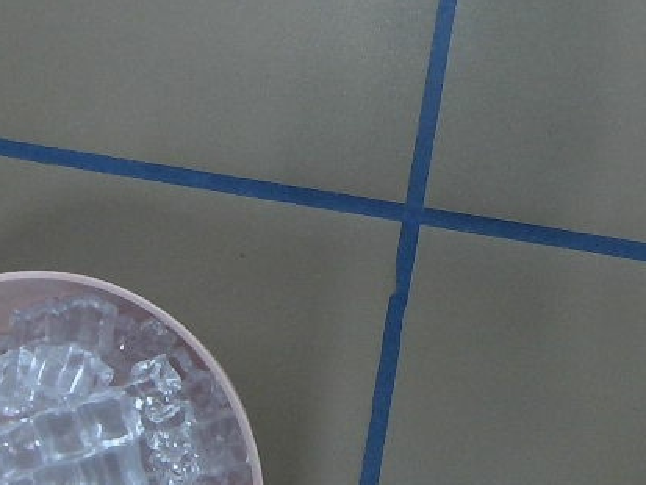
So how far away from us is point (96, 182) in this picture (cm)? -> 42
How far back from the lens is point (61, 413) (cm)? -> 35
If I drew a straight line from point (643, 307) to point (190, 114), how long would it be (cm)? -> 27
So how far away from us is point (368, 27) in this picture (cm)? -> 41
